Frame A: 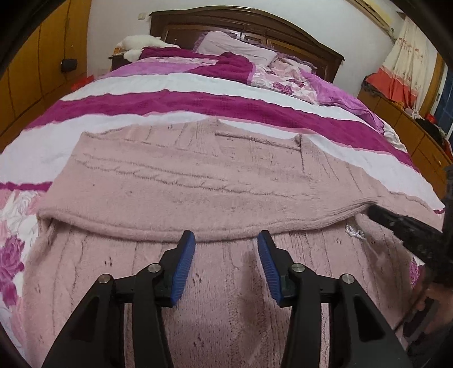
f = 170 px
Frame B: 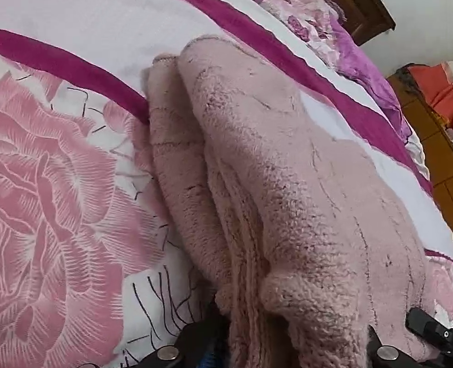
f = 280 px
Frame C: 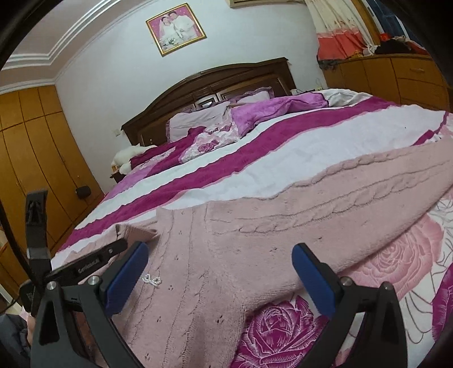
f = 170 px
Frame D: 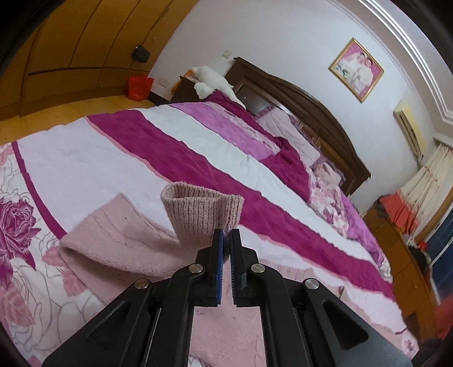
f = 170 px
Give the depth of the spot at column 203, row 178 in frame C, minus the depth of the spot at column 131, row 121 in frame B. 0.309 metres.
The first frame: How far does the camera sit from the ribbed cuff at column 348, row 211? 0.172 metres.
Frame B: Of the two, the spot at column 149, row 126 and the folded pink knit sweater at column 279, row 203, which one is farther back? The spot at column 149, row 126.
